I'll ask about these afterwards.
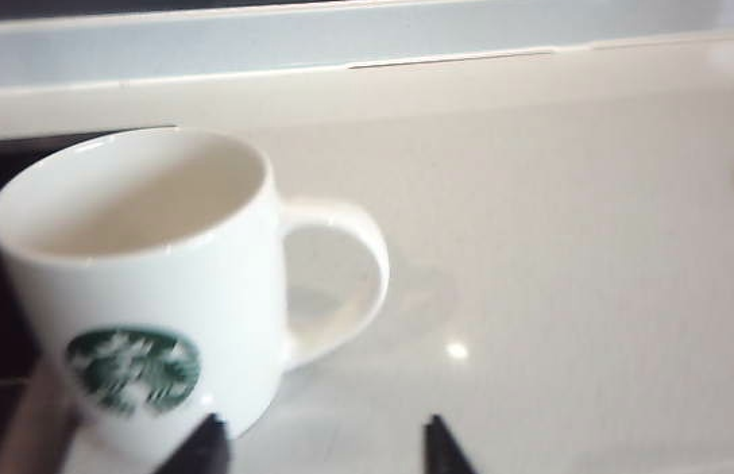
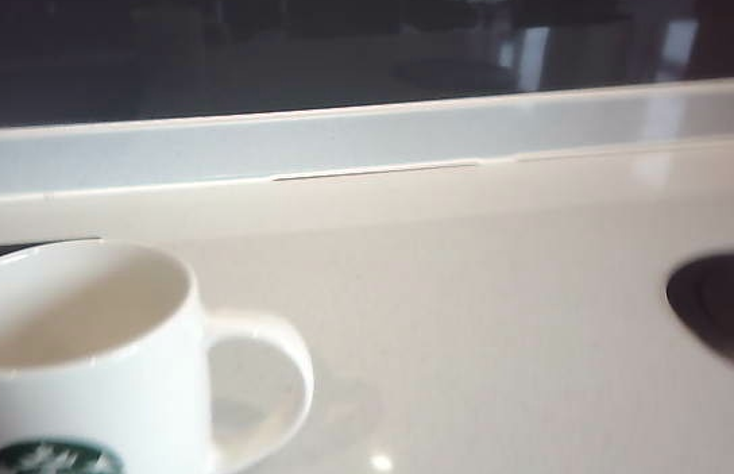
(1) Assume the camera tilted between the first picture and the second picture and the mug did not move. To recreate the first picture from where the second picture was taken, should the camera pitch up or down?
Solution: down
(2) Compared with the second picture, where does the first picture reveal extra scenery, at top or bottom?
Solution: bottom
